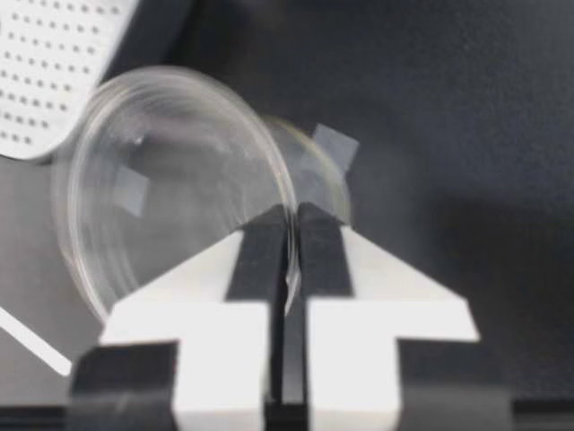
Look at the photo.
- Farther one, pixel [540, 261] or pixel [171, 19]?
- Of pixel [540, 261] and pixel [171, 19], the one with the larger depth is pixel [171, 19].
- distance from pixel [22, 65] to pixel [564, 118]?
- The actual distance between pixel [22, 65] and pixel [564, 118] is close to 23.6 cm.
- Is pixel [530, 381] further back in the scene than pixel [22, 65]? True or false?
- false
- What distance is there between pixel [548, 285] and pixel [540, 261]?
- The distance of pixel [548, 285] from pixel [540, 261] is about 0.8 cm.
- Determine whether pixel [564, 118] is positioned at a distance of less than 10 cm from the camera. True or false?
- false
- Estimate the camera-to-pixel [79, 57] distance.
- Seen from the camera, pixel [79, 57] lies at a depth of 25.2 cm.
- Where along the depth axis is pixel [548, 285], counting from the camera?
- The estimated depth of pixel [548, 285] from the camera is 19.3 cm.
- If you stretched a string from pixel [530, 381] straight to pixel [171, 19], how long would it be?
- Between pixel [530, 381] and pixel [171, 19], the distance is 20.0 cm.
